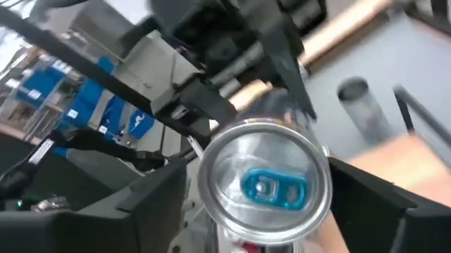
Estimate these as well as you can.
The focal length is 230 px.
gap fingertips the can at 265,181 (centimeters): 2.2
